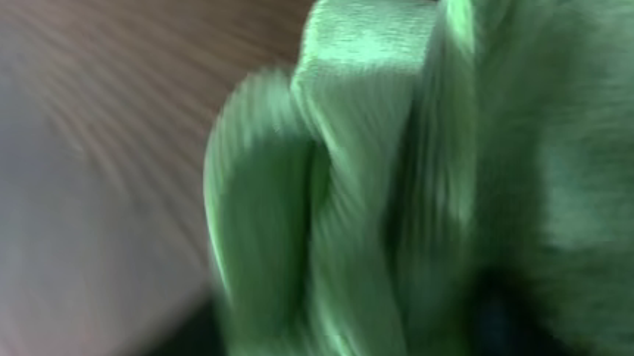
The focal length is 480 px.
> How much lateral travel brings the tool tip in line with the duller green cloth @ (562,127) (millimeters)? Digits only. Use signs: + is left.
-43
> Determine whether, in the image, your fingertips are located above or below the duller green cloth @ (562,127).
below
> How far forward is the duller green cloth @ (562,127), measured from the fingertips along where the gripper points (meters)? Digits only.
0.02
